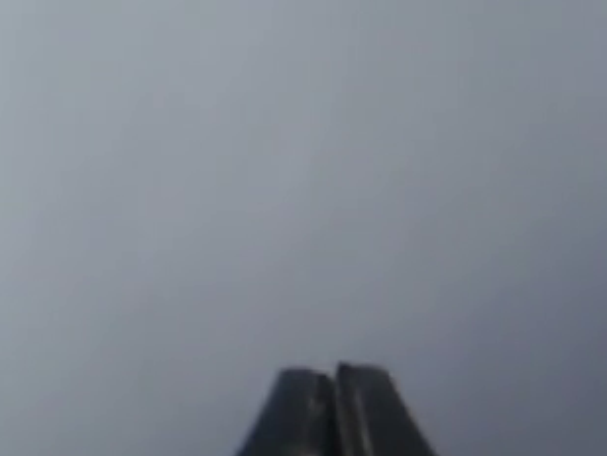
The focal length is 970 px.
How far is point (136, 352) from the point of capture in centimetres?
102.4

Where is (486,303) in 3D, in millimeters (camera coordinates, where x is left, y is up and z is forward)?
(-192, -79, 1017)

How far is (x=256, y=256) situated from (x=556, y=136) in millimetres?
343

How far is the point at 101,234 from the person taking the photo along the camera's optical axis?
1.020 m

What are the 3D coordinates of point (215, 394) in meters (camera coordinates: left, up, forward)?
(0.092, -0.173, 1.024)

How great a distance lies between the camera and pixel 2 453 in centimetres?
103.9

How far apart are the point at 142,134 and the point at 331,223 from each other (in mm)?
218

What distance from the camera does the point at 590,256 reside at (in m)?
1.016

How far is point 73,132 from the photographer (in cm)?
101.7

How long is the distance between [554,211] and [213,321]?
378mm

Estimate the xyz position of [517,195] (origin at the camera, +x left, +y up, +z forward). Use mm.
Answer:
(-227, 34, 1016)

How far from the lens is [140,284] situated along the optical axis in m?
1.021

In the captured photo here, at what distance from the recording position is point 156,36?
1014mm

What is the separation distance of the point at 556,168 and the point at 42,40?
1.827ft

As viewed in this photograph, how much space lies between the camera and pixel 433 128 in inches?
40.01

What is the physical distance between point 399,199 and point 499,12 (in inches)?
8.94

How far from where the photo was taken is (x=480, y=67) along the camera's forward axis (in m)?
1.018

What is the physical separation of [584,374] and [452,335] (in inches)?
5.68
